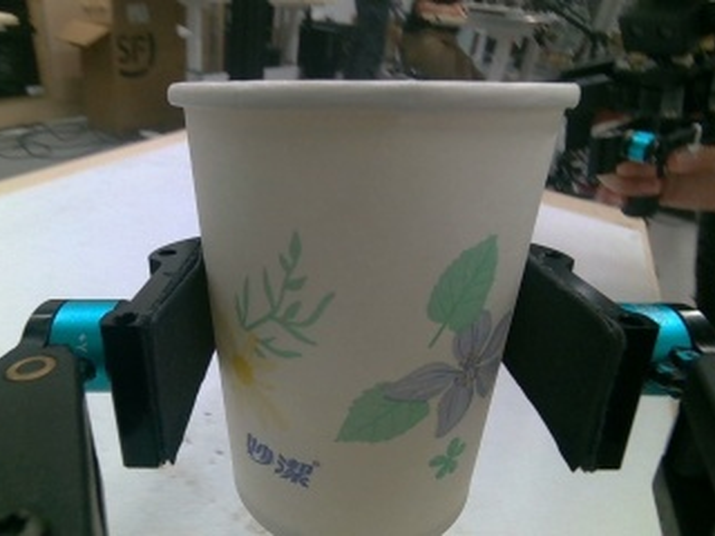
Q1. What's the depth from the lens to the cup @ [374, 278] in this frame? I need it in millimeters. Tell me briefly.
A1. Approximately 70 millimetres.

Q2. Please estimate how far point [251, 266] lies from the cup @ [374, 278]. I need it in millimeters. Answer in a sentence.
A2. I'd say 19 millimetres.

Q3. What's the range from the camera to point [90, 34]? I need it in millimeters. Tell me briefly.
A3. About 2138 millimetres.

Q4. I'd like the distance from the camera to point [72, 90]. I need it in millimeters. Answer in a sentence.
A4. It's roughly 2462 millimetres from the lens.

